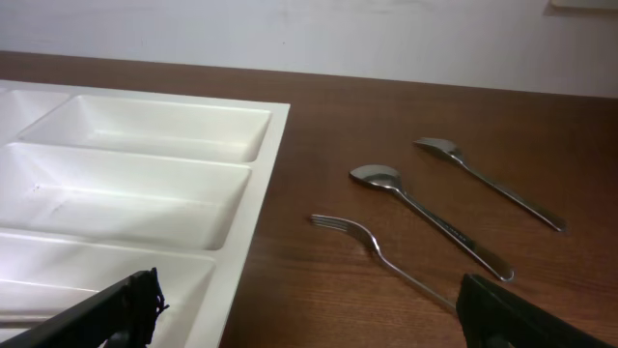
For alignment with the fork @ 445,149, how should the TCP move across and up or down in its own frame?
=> 0.175 meters right and 0.067 meters down
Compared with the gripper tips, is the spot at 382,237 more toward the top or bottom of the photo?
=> top
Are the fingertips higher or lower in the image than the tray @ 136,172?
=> lower
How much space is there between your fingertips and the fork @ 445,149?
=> approx. 0.357 meters
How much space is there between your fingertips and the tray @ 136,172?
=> approx. 0.275 meters
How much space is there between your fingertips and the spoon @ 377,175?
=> approx. 0.274 meters
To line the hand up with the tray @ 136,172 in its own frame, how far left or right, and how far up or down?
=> 0.170 meters left and 0.057 meters down
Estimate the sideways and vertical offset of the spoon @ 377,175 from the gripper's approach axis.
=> 0.078 meters right and 0.079 meters down
